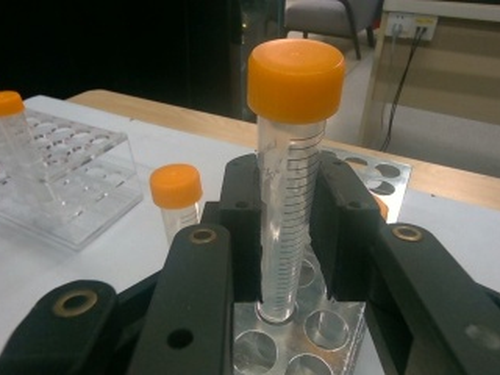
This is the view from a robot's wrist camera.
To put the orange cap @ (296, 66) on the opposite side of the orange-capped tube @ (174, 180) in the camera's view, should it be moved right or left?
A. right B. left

B

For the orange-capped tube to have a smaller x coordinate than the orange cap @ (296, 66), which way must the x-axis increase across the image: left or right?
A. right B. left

A

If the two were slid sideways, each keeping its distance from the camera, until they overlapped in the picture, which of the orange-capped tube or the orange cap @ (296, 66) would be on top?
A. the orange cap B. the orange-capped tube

A

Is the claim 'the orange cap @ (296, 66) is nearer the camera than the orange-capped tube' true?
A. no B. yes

B

